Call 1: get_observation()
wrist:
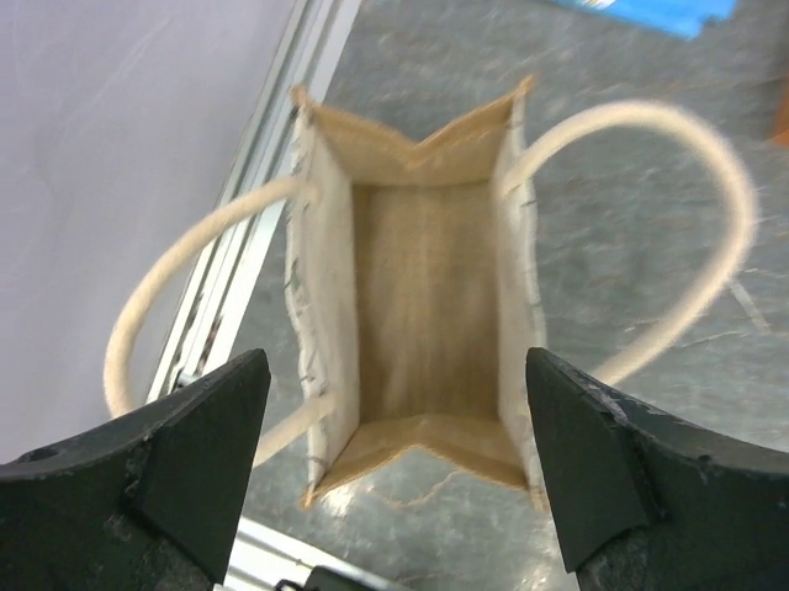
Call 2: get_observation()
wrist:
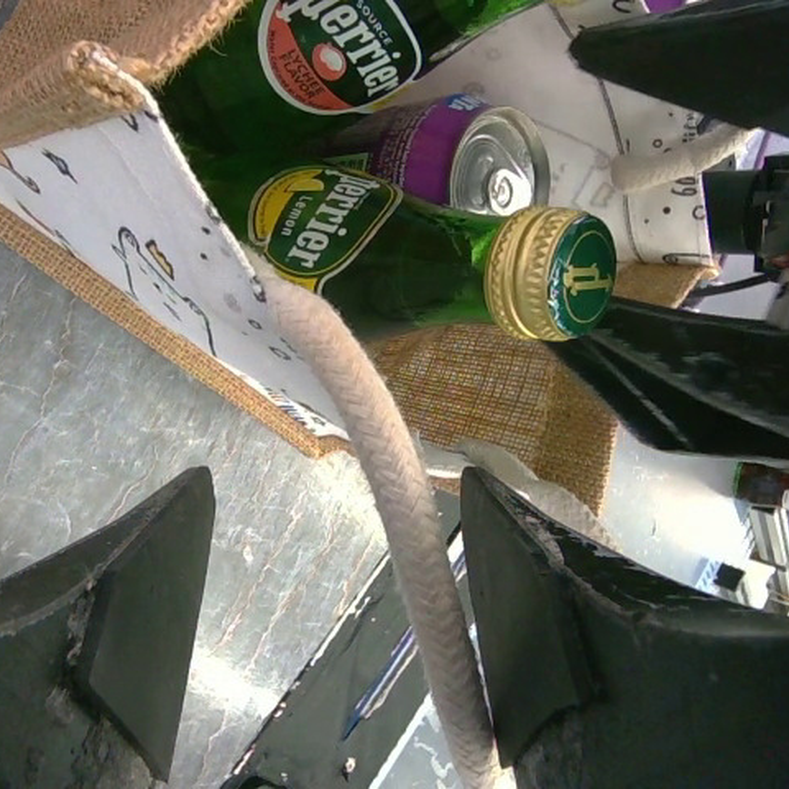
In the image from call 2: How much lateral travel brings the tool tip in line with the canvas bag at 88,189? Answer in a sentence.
I need to move sideways to line up with the canvas bag at 88,189, and the move is 2.2 inches left.
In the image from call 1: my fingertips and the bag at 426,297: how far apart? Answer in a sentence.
The bag at 426,297 lies roughly 9.7 inches from the fingertips.
